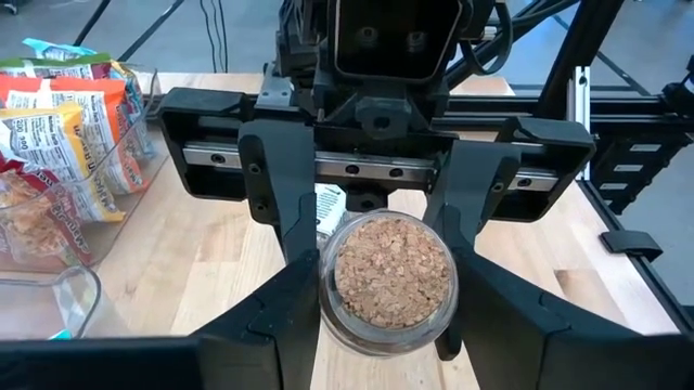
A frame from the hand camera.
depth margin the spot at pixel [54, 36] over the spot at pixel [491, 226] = 234.3 cm
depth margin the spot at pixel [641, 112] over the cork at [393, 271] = 46.5 cm
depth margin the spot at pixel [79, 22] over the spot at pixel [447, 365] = 265.2 cm
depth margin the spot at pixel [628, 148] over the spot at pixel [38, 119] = 23.0 cm
